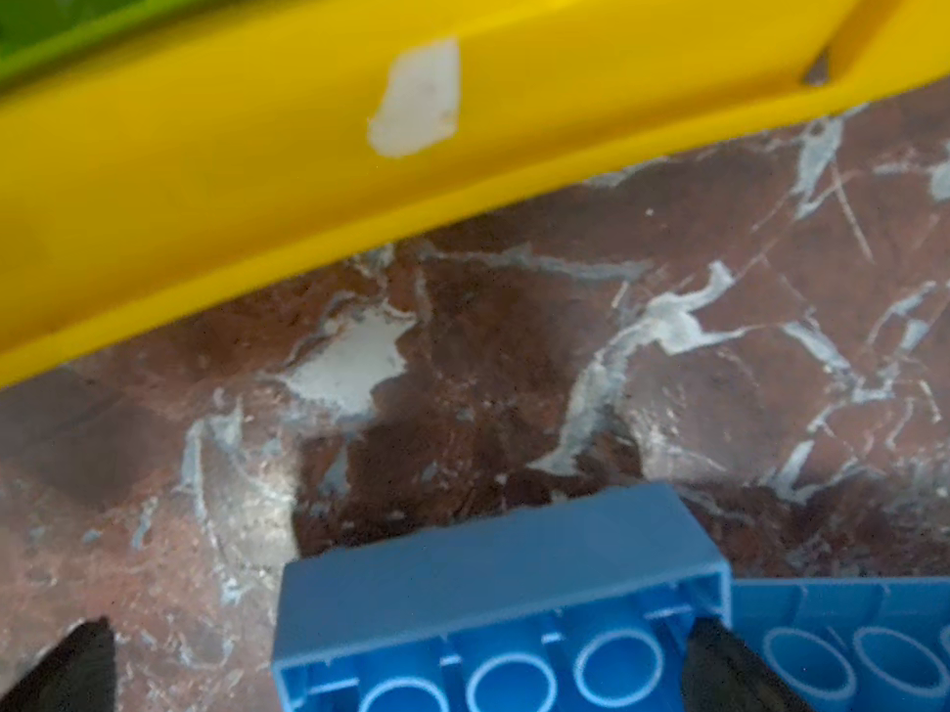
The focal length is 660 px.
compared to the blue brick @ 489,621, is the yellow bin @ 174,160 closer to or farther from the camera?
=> Closer.
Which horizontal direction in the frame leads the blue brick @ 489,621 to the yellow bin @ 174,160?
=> Left.
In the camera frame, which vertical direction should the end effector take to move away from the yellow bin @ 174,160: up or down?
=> Down.
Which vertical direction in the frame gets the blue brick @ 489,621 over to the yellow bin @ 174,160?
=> Up.
